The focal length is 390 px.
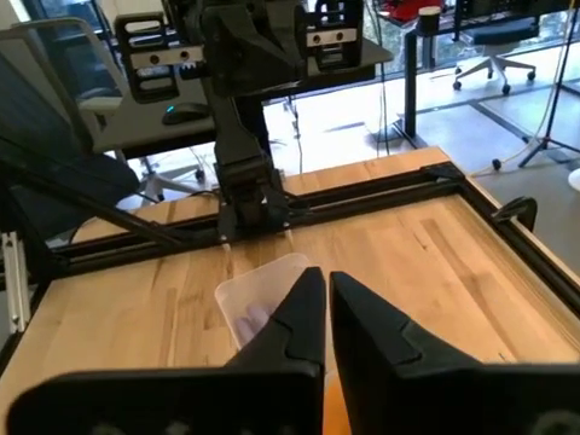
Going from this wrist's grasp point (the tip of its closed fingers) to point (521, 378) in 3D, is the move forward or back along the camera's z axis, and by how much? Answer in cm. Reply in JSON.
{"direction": "back", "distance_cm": 7.3}

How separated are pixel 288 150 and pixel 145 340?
2.412 metres

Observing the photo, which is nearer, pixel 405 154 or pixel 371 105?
pixel 405 154

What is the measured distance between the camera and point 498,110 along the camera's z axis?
114.27 inches

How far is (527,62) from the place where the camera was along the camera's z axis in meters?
3.428

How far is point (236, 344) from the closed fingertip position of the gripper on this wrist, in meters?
0.416

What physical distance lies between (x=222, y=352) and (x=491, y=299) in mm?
348

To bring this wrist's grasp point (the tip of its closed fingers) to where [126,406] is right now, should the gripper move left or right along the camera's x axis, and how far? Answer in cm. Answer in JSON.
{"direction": "left", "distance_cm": 2.8}

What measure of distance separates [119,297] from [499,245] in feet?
1.907

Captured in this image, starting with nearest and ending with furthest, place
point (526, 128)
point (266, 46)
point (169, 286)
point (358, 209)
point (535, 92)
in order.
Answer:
point (266, 46) → point (169, 286) → point (358, 209) → point (526, 128) → point (535, 92)

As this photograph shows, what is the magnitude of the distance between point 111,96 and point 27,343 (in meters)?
1.681

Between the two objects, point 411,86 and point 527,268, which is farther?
point 411,86

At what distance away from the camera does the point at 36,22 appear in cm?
169.1

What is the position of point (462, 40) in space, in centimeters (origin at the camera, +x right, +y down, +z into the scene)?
(140.1, -143.9, 313.9)

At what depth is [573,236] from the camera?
5.732ft

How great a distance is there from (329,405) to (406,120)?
2558 millimetres

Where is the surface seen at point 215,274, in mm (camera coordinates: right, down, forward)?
(-116, 90, 617)

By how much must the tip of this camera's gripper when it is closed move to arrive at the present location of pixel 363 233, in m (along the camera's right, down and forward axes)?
(0.108, 0.008, 0.533)

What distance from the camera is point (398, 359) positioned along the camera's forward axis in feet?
0.198

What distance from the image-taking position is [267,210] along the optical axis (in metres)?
0.672

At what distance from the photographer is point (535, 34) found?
2916 mm

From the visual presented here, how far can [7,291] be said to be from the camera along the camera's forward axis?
605 millimetres

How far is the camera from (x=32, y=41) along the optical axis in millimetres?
1694

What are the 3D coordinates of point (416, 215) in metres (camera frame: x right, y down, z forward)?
(0.214, -0.003, 0.658)

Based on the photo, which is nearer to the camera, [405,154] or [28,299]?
[28,299]

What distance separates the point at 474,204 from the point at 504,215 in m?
0.068

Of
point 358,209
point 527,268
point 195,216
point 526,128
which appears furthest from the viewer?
point 526,128
